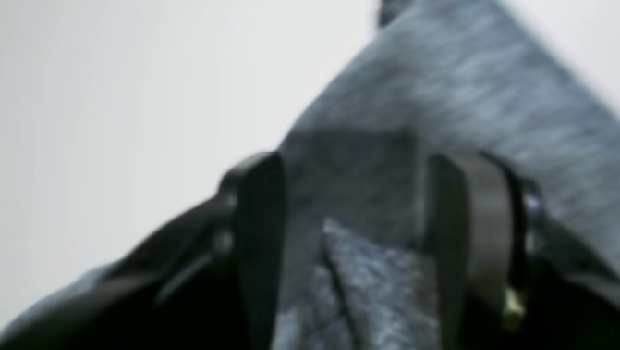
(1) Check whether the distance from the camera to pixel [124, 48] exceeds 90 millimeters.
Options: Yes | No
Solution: Yes
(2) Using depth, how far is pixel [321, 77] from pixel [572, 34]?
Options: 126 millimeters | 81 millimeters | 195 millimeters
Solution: 81 millimeters
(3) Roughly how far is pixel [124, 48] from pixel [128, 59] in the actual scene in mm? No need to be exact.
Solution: 5 millimeters
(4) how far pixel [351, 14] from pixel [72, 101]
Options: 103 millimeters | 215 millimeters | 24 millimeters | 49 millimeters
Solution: 103 millimeters
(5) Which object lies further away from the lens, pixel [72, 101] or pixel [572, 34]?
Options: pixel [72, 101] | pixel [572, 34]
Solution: pixel [72, 101]
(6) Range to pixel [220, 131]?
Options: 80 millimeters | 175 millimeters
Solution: 175 millimeters
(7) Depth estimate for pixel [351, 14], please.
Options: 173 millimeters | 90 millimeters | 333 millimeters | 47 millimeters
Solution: 173 millimeters
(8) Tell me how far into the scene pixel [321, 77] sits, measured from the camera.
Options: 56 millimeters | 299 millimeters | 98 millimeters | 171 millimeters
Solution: 171 millimeters
